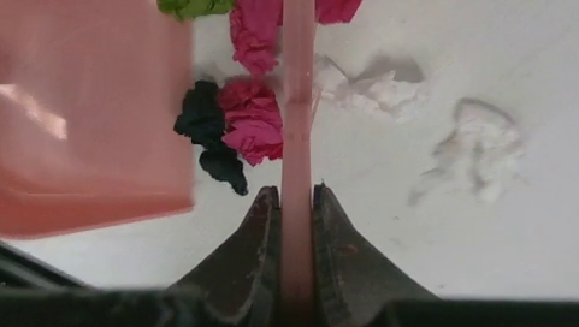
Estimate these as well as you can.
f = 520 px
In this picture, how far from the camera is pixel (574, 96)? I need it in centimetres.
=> 31.5 cm
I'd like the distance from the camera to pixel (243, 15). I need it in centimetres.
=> 25.9 cm
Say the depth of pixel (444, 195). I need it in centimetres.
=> 35.2 cm
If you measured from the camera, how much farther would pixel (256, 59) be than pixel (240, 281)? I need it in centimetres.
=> 19.6 cm
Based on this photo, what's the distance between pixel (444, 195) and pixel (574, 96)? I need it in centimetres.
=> 10.2 cm
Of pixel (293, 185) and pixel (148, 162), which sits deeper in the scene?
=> pixel (148, 162)
